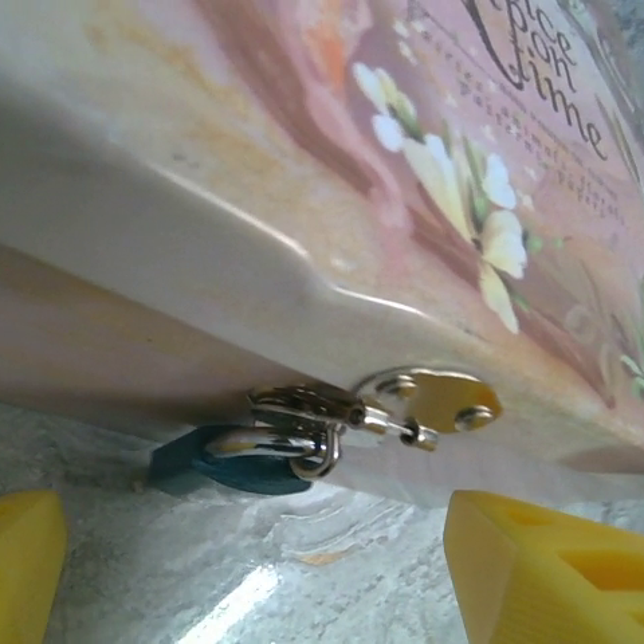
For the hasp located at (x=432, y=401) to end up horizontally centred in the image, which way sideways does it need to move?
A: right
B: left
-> B
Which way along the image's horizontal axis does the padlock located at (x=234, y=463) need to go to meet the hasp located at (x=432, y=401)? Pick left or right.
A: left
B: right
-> B
